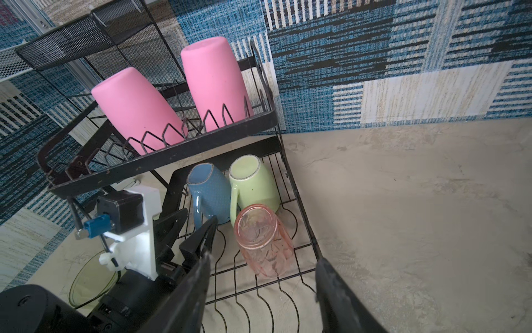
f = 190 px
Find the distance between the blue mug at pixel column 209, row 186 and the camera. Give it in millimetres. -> 346 mm
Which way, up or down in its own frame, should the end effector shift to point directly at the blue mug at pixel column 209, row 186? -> down
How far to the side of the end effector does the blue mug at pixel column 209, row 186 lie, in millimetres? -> left: 101 mm
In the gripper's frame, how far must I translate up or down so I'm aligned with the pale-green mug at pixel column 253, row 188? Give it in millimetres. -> down: 87 mm
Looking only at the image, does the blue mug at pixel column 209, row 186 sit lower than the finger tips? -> no
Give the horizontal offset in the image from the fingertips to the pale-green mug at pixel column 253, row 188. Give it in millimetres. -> left: 18 mm
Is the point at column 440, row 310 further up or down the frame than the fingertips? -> down
